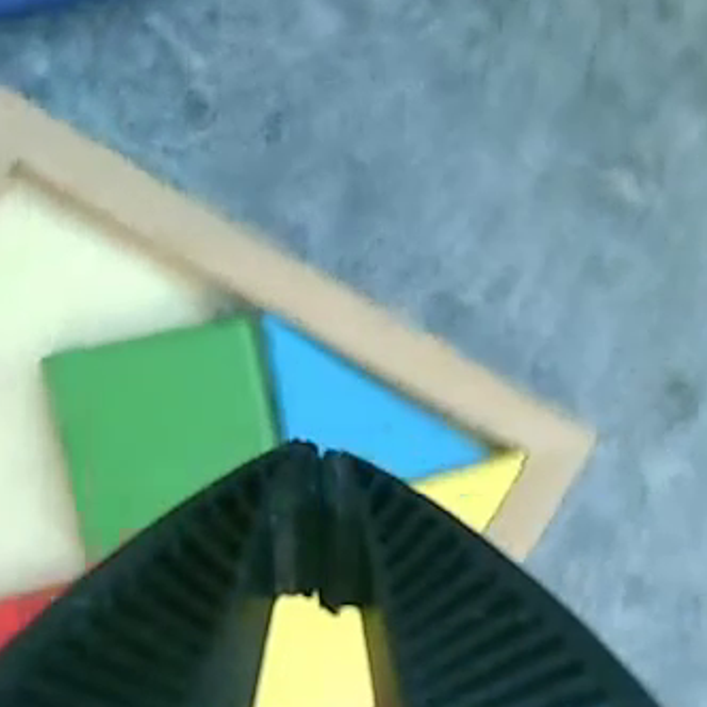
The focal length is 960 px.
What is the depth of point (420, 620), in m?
0.10
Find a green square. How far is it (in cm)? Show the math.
Pixel: (167, 412)
Edges: (66, 459), (271, 409)
Size in pixels = √((271 - 66)² + (459 - 409)²) = 211 px
True size ≈ 3.5 cm
Depth = focal length × true size / size in pixels = 960 × 3.5 / 211 = 15.9 cm
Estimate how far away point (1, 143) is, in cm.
15.7
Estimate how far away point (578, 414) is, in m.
0.18
